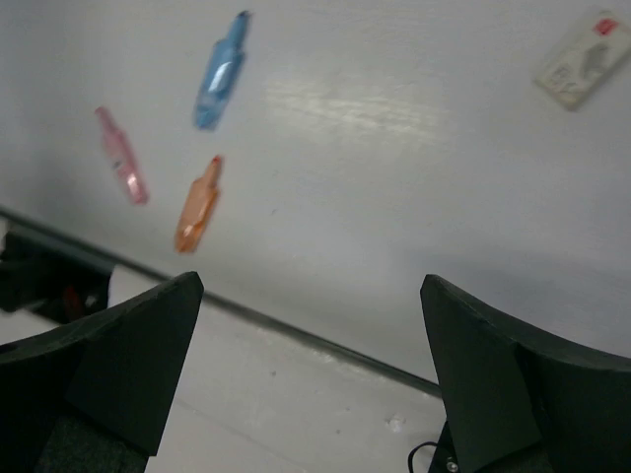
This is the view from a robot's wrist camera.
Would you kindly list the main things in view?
Blue, pink and orange bottle-shaped items, a pale rectangular item, a white surface, dark gripper fingers, a dark cable
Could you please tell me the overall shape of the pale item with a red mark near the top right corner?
Roughly rectangular
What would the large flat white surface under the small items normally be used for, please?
Putting things on
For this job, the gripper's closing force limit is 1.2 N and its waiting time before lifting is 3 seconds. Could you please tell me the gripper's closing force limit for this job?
The gripper's closing force limit is 1.2 N.
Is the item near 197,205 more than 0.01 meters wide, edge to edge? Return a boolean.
True
